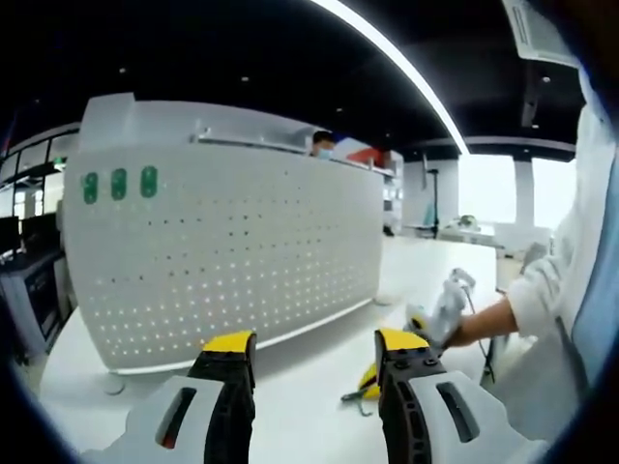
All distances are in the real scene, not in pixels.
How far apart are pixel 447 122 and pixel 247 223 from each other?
12.693ft

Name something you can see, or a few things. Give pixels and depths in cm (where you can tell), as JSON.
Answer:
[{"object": "white perforated mounting plate", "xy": [231, 261], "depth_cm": 31.2}, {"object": "white sleeve", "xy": [542, 291]}, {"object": "hook", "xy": [353, 394], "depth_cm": 23.4}]

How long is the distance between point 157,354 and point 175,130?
2.756m

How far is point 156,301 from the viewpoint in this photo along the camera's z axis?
23.5cm

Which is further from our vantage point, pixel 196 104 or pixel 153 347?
pixel 196 104

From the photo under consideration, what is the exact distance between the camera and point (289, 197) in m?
0.366

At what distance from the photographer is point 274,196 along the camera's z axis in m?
0.346

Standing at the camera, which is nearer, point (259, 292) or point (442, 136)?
point (259, 292)

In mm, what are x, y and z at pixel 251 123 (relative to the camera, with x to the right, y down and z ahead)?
(-885, -1651, 2593)

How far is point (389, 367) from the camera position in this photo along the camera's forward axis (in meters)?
0.066

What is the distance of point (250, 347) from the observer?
0.291 feet

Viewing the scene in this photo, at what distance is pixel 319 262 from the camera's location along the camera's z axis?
16.94 inches

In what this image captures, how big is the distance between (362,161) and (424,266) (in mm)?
3791

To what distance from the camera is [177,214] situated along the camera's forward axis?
249 mm

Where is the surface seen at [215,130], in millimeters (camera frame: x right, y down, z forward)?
(-1314, -1421, 2294)

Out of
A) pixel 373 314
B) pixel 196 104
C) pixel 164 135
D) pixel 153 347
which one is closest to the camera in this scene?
pixel 153 347

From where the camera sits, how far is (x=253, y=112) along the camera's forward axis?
257.7 cm

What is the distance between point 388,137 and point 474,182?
2.498 m
